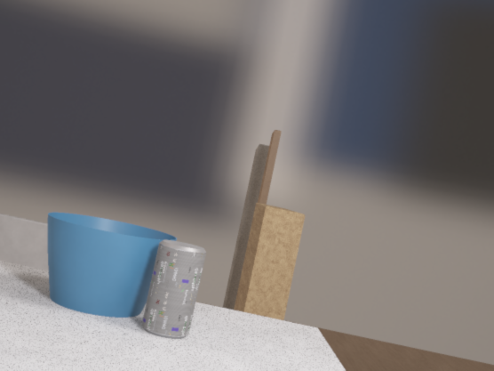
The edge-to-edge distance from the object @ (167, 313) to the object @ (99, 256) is 0.8 cm.
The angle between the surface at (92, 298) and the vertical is 15°.
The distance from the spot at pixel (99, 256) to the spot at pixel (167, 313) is 12.1 cm.
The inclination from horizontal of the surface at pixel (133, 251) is 78°.
